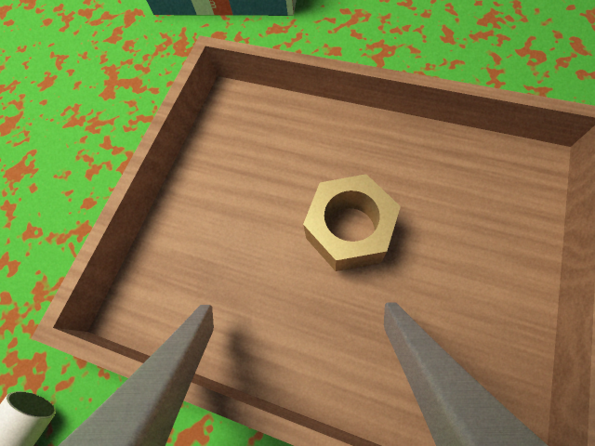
- How far off is the tray at (311, 322) from whoever took this picture (inches)? Reply in plain English.
- That's 6.4 inches.
- Need to know how much deeper pixel (128, 131) is than the nut at (362, 201). (Unit: inches) Reply in plain English.
- By about 1.8 inches.
- what depth is pixel (290, 211) at
(Unit: inches) Reply in plain English.
- The camera is 7.2 inches from pixel (290, 211).
- If you measured from the camera, how much farther would pixel (550, 262) be than pixel (334, 439) (inches)? Reply in plain English.
- About 1.5 inches further away.
- What is the Euclidean distance between pixel (550, 262) and the tray at (311, 322) (inches)? Reply in plain English.
- approx 4.5 inches
- How far away from the viewer does pixel (381, 47) sit (inches)? Reply in plain English.
- 8.8 inches, roughly.
